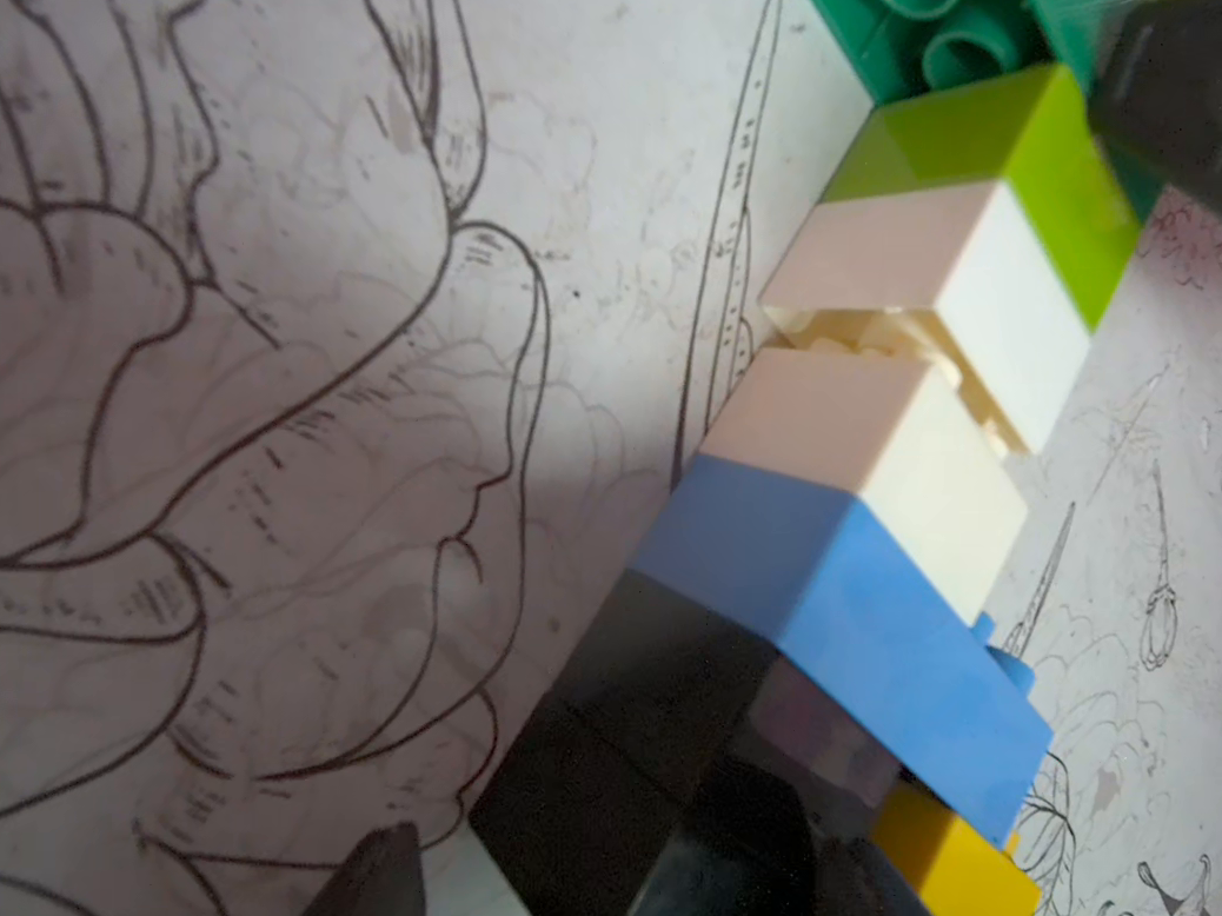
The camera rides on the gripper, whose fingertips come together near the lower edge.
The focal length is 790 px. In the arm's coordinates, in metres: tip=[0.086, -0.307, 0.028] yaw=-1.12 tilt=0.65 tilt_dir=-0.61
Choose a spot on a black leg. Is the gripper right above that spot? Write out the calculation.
Black leg: at (626, 754)
Going straight down, the gripper lands at: (622, 882)
Gap right in the picture ≈ 0.002 m
Gap up in the picture ≈ 0.013 m
Picture right, in the arm's axes = (cos(yaw), sin(yaw)) = (cos(-1.12), sin(-1.12)) = (0.436, -0.900)
Picture up, in the arm's axes = (-sin(yaw), cos(yaw)) = (0.900, 0.436)
Move = gap right × picture right + gap up × picture up = 0.002 × (0.436, -0.900) + 0.013 × (0.900, 0.436) = (0.013, 0.004) m
Target = tip + move = (0.086, -0.307) + (0.013, 0.004) = (0.099, -0.303) m
Length of the move = √(0.013² + 0.004²) = 0.014 m
Lined up (within 0.02 m)? 0.014 < 0.02, so yes
